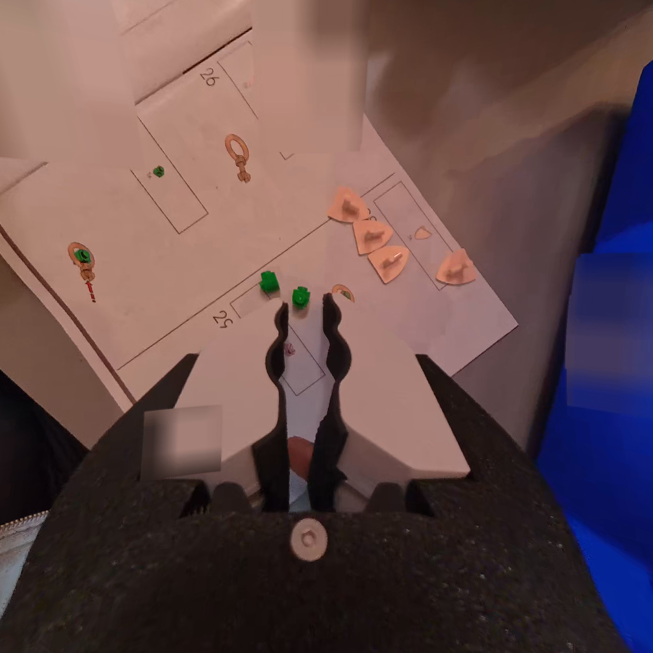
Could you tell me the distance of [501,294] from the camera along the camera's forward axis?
0.157 m

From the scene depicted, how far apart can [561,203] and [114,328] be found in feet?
0.747

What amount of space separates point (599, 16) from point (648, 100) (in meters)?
0.065

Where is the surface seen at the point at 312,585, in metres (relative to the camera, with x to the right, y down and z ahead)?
(-0.002, 0.037, 0.044)

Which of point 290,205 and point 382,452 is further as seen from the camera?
point 290,205

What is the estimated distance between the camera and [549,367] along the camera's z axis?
0.158 m

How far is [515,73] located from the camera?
0.162m

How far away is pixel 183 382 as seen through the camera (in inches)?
3.22

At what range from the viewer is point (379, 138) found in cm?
15.5

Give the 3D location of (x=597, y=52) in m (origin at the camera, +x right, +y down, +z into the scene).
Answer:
(0.139, -0.141, 0.166)

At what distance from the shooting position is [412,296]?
154 mm

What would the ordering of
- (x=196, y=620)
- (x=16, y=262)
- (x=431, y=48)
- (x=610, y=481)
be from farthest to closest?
(x=431, y=48) → (x=16, y=262) → (x=610, y=481) → (x=196, y=620)

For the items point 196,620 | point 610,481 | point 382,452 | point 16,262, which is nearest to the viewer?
point 196,620

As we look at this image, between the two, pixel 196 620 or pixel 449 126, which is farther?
pixel 449 126

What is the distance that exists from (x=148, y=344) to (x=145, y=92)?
0.122 meters

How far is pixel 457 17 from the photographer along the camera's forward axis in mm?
161

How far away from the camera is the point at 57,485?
225mm

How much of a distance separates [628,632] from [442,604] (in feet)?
0.313

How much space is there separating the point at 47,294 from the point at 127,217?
5.2 centimetres

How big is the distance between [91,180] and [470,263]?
0.187 m

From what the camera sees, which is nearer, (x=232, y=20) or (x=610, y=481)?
(x=610, y=481)

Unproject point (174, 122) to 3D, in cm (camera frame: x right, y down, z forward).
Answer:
(-7.4, -9.9, 14.6)

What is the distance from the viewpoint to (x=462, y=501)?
6.0 centimetres
